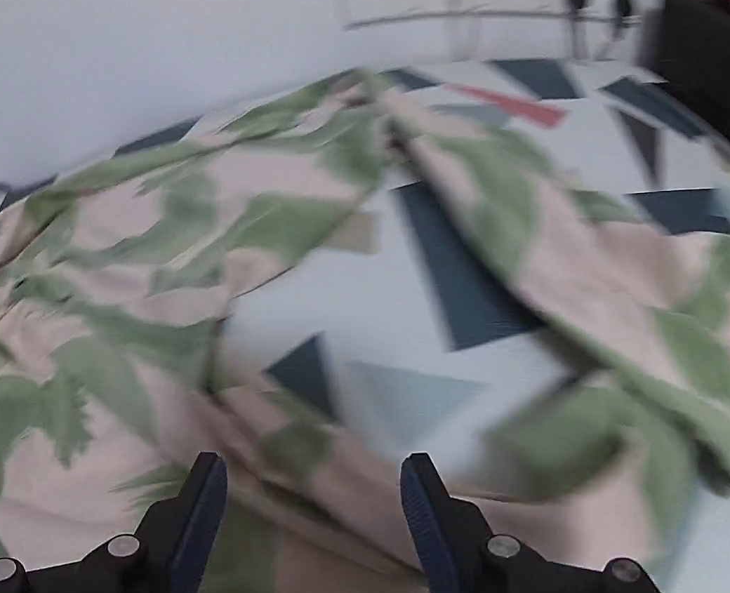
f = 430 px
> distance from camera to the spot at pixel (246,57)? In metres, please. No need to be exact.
0.38 metres
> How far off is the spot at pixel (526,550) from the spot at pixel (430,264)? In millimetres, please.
183 millimetres
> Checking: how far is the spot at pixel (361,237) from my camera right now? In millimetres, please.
253 millimetres
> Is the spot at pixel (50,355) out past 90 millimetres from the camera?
yes
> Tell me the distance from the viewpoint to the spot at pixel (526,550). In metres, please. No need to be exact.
0.07 metres
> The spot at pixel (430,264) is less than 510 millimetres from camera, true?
yes
